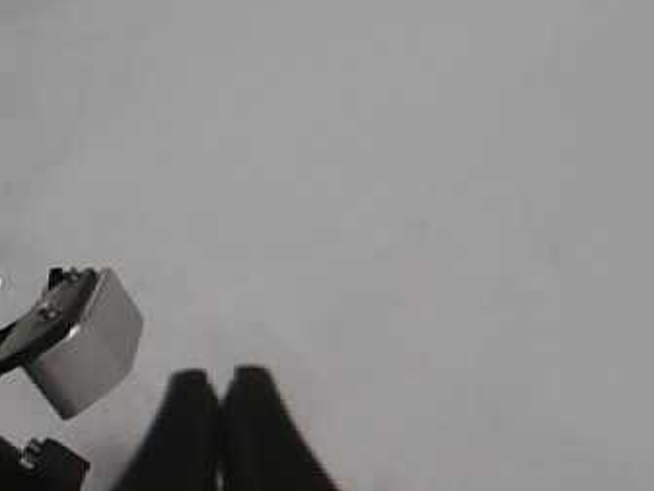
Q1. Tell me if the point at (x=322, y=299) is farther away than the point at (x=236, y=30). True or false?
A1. false

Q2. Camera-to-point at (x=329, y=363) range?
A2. 40 cm

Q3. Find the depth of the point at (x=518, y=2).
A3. 43 cm

